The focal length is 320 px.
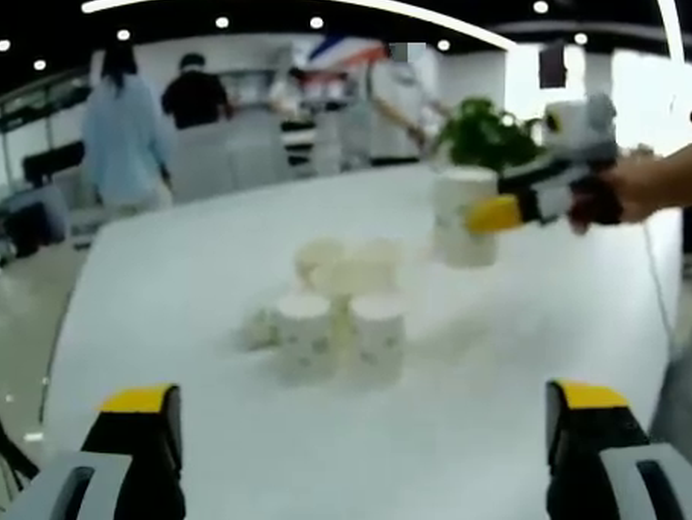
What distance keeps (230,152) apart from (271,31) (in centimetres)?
454.1

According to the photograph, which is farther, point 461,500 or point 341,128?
point 341,128

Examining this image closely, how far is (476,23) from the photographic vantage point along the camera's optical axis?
4051mm

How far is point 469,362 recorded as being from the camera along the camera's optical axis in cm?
33.6

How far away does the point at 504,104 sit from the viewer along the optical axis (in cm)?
497.5

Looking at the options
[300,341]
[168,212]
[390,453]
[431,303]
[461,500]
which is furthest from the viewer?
[168,212]

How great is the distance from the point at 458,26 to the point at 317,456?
5575 mm

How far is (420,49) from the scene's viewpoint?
17.667 feet

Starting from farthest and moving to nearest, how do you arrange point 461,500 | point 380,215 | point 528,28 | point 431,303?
point 528,28 → point 380,215 → point 431,303 → point 461,500

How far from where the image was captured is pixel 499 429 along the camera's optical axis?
0.250 meters

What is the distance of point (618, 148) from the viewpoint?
0.730 ft

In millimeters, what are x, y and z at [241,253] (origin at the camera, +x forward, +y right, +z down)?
(616, -206, -13)

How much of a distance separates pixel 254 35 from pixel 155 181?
4.019 m

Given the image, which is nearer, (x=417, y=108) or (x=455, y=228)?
(x=455, y=228)

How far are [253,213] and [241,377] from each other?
1.927ft

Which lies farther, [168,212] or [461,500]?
[168,212]

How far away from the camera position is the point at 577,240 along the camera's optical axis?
625 mm

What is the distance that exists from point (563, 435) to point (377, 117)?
183.8 centimetres

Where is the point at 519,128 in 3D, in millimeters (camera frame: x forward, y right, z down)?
(715, 456, -343)

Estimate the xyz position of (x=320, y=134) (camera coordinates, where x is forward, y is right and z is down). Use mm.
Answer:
(2447, -209, -998)

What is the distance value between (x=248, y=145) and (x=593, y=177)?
1111 mm

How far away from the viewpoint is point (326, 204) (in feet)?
2.914

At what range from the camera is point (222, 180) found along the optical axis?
3.526 ft
